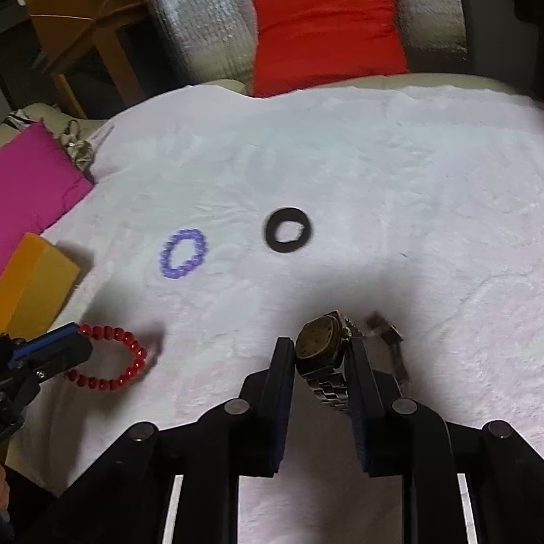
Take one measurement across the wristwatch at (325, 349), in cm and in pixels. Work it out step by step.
Real size ≈ 3.7 cm
Endpoints: (318, 398), (331, 311)
Size in the image = sqrt((331 - 318)^2 + (398 - 311)^2) = 88 px
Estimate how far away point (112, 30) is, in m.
0.69
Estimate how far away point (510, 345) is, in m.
0.17
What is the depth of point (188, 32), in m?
0.84
